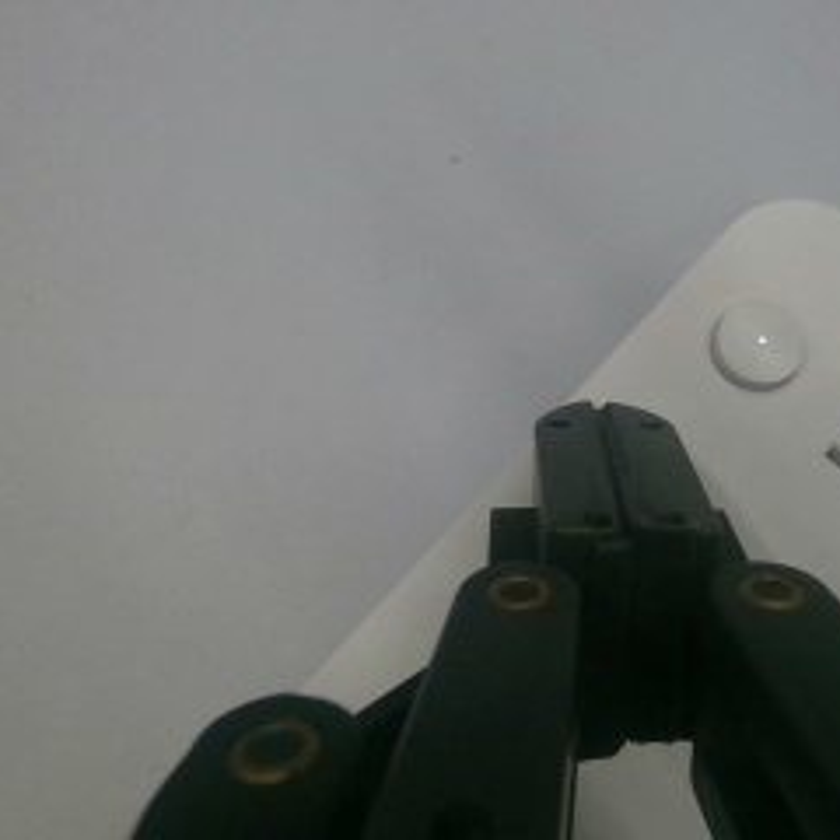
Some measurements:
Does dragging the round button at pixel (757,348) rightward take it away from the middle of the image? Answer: yes
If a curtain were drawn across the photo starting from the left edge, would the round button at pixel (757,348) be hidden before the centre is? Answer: no
